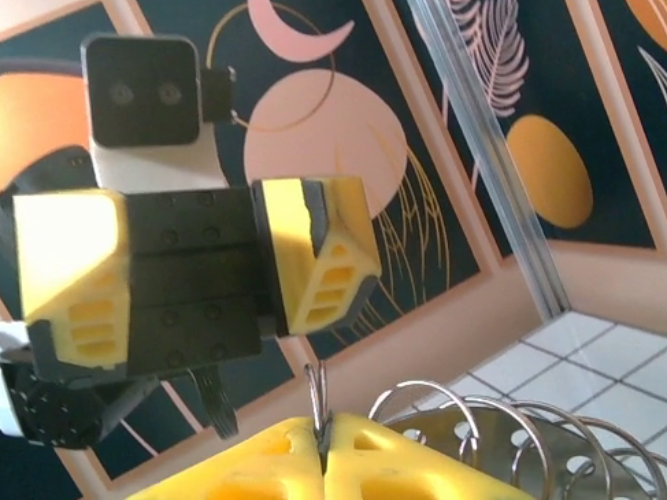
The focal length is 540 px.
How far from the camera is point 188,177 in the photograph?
0.703 ft

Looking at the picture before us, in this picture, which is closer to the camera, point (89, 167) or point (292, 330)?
point (292, 330)

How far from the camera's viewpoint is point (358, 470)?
2.79 inches

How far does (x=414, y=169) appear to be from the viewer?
2.829ft

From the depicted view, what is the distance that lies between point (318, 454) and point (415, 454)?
1.4cm

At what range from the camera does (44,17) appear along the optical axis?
2.298 ft

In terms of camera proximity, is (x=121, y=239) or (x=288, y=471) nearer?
(x=288, y=471)

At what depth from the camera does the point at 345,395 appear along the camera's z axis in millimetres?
859

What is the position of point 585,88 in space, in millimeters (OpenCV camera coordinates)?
(305, -196, 662)

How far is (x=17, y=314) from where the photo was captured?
0.722 metres

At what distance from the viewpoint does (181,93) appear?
21.1 centimetres

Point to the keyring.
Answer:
(317, 396)

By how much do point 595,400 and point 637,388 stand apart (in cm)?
4.8

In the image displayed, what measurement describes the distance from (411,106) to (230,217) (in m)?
0.695

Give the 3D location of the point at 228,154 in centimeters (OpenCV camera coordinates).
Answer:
(-15.4, -14.0, 78.3)

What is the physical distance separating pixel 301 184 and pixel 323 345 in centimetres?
70.3

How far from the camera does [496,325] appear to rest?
0.918 m

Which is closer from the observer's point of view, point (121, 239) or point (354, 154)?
point (121, 239)
